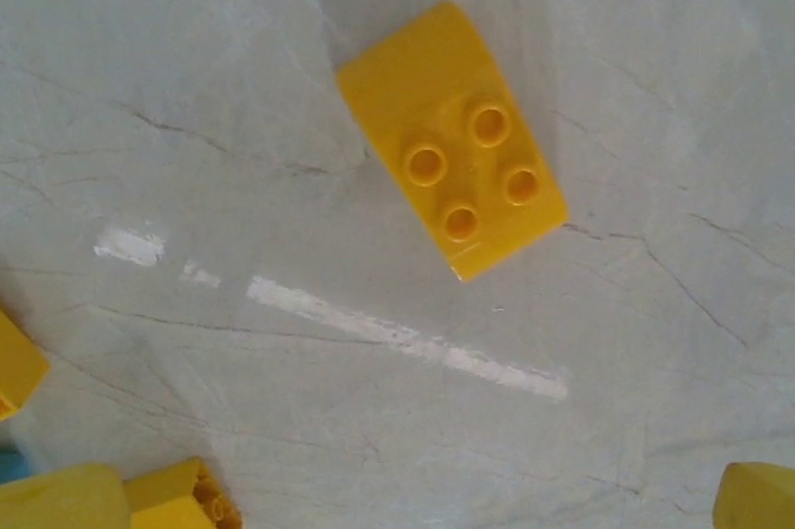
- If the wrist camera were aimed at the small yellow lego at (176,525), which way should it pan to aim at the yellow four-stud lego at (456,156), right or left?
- Right
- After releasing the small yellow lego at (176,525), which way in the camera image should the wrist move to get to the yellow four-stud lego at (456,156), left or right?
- Right
